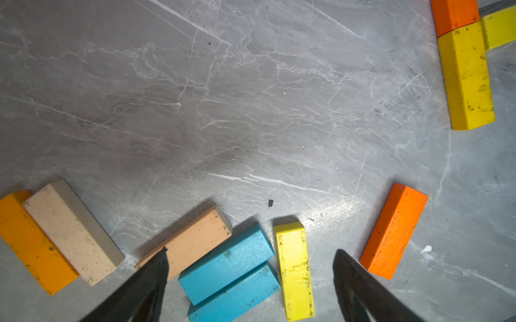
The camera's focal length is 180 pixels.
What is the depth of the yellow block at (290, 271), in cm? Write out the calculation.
Actual size ≈ 2.9 cm
Edge pixels: (280, 273), (309, 269)
Size in pixels = sqrt((309 - 280)^2 + (273 - 269)^2) = 29 px
Depth = focal length * actual size / size in pixels = 180 * 2.9 / 29 = 18.0 cm
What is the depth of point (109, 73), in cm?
16.1
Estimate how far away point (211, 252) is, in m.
0.174
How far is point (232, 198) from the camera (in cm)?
17.9
